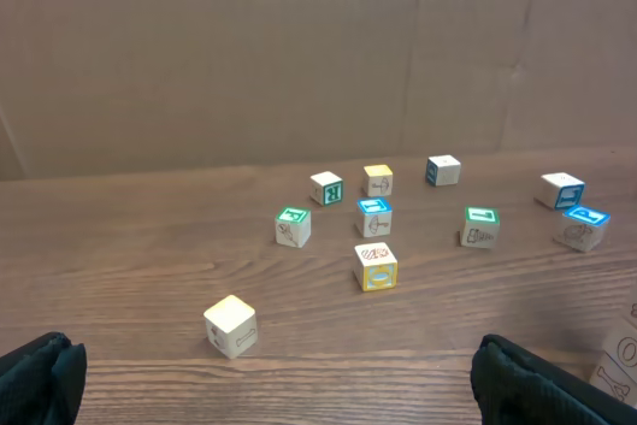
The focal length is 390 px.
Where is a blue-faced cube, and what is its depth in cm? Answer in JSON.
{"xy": [583, 223], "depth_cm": 36.6}
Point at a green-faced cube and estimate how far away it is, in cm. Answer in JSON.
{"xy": [482, 217], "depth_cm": 38.5}
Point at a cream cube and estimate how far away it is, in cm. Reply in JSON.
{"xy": [230, 317], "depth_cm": 29.7}
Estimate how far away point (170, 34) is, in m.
0.555
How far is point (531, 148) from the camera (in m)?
0.592
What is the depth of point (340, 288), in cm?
36.2
